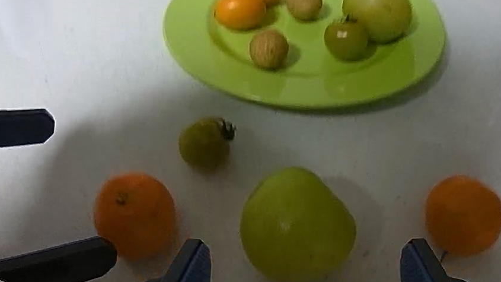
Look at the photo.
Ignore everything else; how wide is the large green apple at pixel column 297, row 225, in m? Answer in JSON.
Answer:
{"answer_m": 0.048}
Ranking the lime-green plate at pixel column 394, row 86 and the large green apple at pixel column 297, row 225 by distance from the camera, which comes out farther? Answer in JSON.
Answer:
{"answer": "lime-green plate"}
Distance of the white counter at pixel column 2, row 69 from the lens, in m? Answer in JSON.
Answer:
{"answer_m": 0.252}
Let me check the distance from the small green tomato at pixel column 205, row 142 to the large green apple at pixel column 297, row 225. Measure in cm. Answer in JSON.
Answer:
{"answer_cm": 7.6}
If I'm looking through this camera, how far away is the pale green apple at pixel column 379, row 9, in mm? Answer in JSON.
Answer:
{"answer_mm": 238}
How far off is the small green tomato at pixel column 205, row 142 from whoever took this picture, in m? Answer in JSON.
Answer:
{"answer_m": 0.184}
